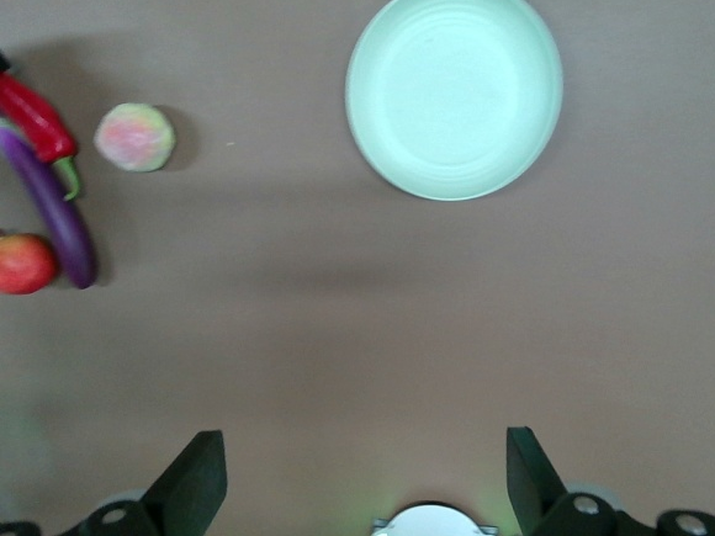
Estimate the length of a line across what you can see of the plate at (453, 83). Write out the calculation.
Real span ≈ 22.7 cm
Opposite edges: (347, 89), (561, 89)
Apparent span = 561 − 347 = 214 px
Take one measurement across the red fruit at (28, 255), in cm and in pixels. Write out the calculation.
Real span ≈ 7.3 cm
Opposite edges: (28, 234), (28, 292)
Apparent span = 292 − 234 = 58 px
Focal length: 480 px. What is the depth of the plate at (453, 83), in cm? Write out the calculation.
Depth = focal length × real span ÷ apparent span = 480 × 22.7 ÷ 214 = 50.9 cm
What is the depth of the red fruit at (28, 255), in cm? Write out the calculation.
Depth = focal length × real span ÷ apparent span = 480 × 7.3 ÷ 58 = 60.4 cm
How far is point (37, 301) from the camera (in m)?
0.650
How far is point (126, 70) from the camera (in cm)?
55.2
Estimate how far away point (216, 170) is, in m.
0.572
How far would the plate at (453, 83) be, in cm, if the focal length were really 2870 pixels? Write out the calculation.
Depth = focal length × real span ÷ apparent span = 2870 × 22.7 ÷ 214 = 304.4 cm
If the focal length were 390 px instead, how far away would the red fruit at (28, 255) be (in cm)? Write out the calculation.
Depth = focal length × real span ÷ apparent span = 390 × 7.3 ÷ 58 = 49.1 cm
